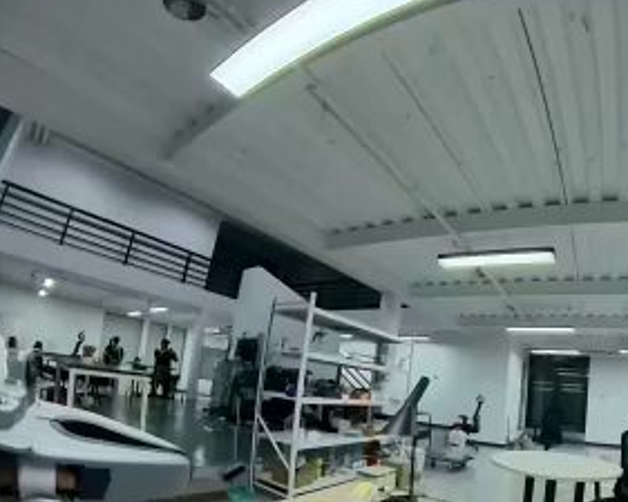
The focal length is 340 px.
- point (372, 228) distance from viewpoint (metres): 3.587
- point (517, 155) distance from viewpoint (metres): 2.043
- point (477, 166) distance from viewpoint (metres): 2.289
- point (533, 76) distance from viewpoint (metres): 1.503
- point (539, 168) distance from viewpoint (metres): 2.064
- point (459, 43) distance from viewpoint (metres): 1.518
